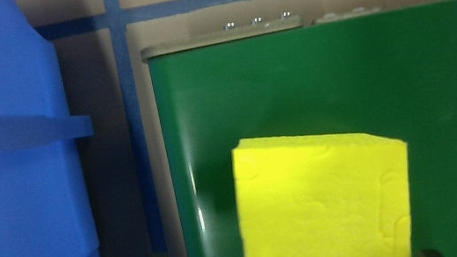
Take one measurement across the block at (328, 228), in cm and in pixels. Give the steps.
Physical size ≈ 6.1 cm
Edge pixels: (241, 233), (411, 224)
Size in the image = √((411 − 241)² + (233 − 224)²) = 170 px
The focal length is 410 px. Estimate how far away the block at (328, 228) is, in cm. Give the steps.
Depth = focal length × physical size ÷ size in the image = 410 × 6.1 ÷ 170 = 14.7 cm
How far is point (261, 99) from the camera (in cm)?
19.4
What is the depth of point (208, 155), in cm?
19.5
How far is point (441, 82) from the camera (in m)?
0.193
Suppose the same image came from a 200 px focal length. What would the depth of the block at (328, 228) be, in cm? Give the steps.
Depth = focal length × physical size ÷ size in the image = 200 × 6.1 ÷ 170 = 7.2 cm
